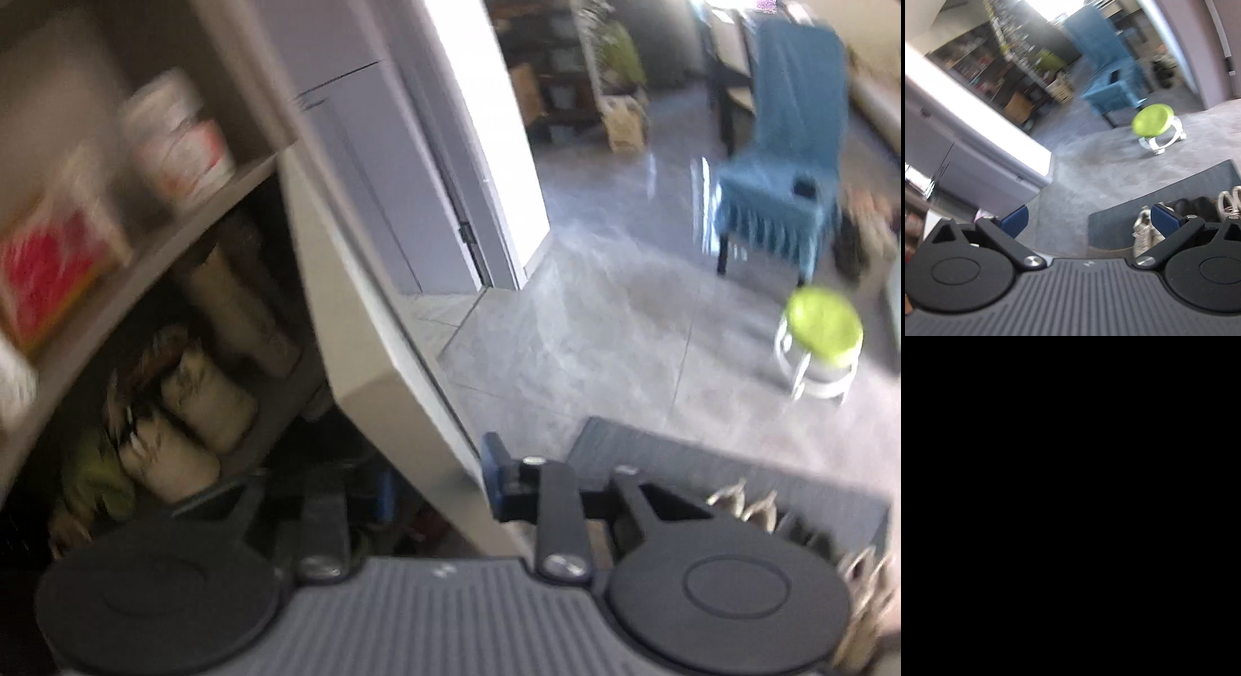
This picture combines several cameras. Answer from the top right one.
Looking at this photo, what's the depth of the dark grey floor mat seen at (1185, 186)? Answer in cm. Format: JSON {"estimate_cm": 99.4}
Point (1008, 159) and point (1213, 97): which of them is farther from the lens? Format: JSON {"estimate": "point (1008, 159)"}
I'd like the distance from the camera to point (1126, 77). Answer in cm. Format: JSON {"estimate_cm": 136.9}
